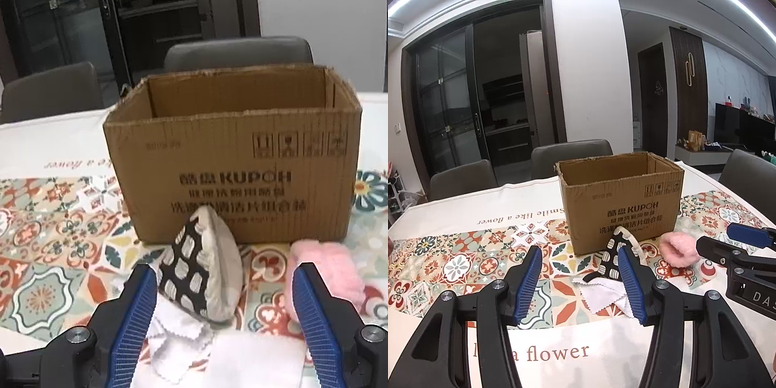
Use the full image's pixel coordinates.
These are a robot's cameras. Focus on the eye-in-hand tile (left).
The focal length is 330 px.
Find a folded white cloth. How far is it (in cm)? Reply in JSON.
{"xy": [251, 378], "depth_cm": 23.1}
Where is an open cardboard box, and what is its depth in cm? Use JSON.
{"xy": [235, 169], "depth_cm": 29.4}
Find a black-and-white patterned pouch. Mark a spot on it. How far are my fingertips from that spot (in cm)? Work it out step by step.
Where the fingertips would meet: at (226, 275), depth ≈ 12.9 cm
Black-and-white patterned pouch: at (206, 276), depth ≈ 27.1 cm
Forward = object depth − fingertip depth = 27.1 − 12.9 = 14.2 cm
Right of the fingertips ≈ -1.6 cm
Down from the fingertips ≈ 4.1 cm
Distance = √(forward² + right² + down²) = √(14.2² + (-1.6)² + 4.1²) = 14.9 cm
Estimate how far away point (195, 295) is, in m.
0.27
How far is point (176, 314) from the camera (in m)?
0.28
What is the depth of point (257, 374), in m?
0.23
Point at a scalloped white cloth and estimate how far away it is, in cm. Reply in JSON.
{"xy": [174, 343], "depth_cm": 25.9}
